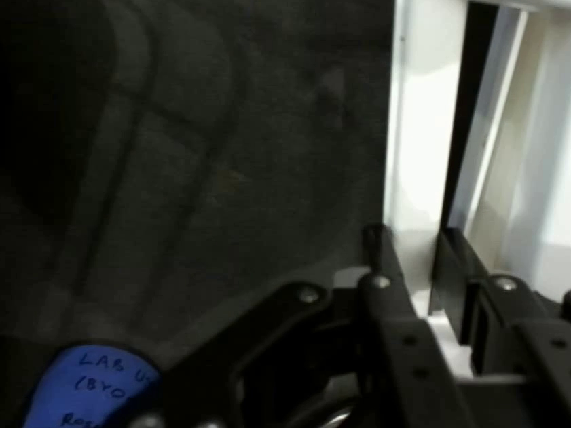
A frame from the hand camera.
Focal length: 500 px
Prompt: Quick check: how far is the handle strip at (427, 127) from pixel (396, 200)? Tell me briefly.
Response: The distance is about 2.5 centimeters.

Prompt: What is the depth value of pixel (326, 418)? Tell me briefly.
Response: The depth is 27.2 centimeters.

Prompt: Checking: how far is the handle strip at (427, 127) from my camera right now? Tell me briefly.
Response: About 15.0 centimeters.

Prompt: Pixel (240, 236) vs pixel (100, 78): is the first one farther from the camera?
Response: yes

Prompt: Would you say pixel (396, 200) sits under 20 centimeters away from the camera?
Response: yes

Prompt: Is pixel (269, 334) in excess of 5 centimeters from the lens?
Response: yes

